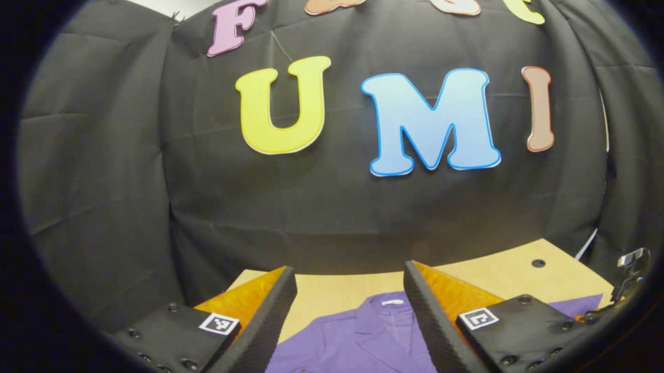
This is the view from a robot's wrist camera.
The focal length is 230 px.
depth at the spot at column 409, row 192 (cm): 61.5
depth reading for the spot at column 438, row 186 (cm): 59.1
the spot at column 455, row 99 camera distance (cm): 53.5
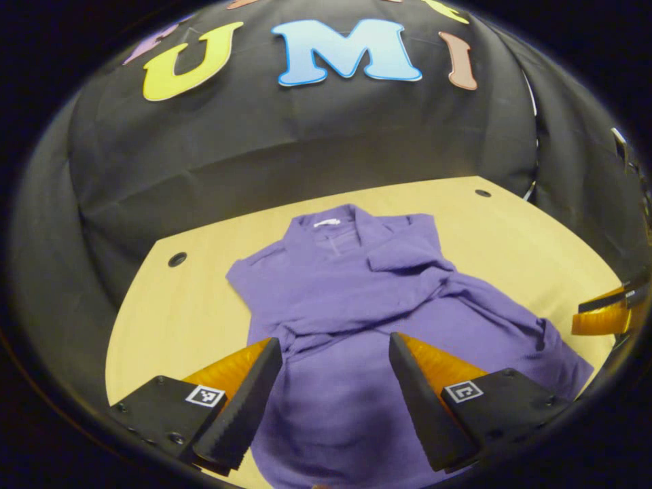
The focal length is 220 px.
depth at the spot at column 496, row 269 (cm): 27.4
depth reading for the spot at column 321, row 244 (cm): 38.9
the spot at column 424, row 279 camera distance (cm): 23.6
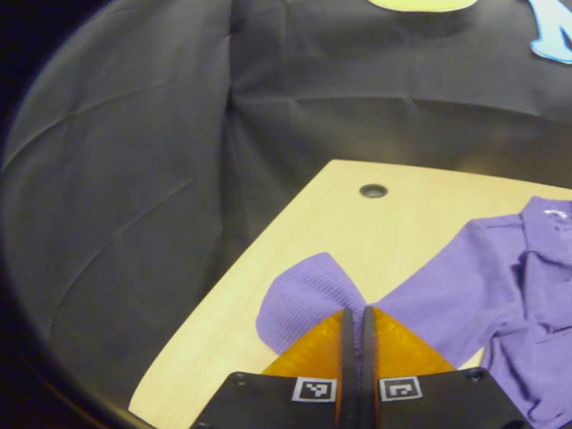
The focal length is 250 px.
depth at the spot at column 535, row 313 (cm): 12.3
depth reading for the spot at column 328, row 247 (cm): 33.1
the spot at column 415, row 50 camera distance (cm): 37.7
